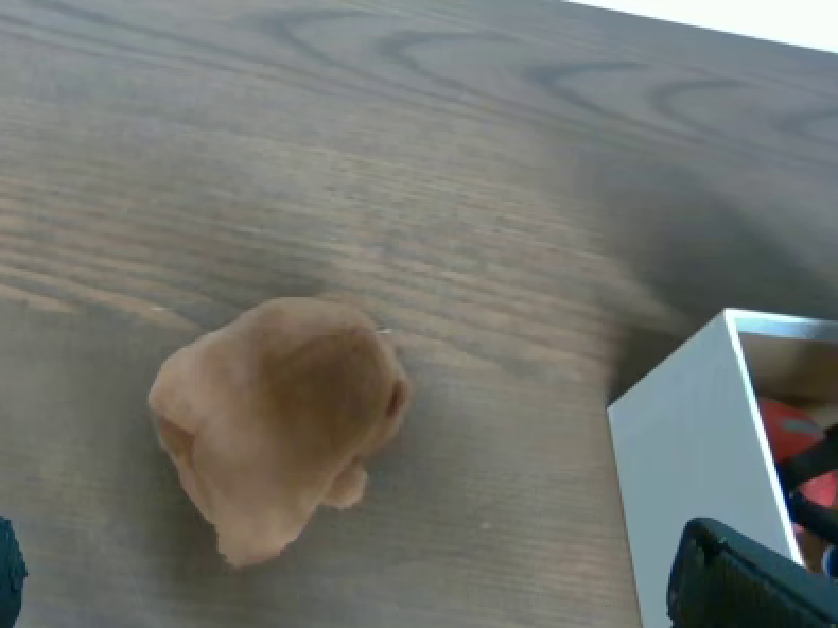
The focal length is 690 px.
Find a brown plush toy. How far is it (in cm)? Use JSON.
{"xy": [281, 395], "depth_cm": 25.5}
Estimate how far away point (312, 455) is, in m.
0.261
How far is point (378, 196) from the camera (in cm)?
41.6
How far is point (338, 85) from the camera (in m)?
0.460
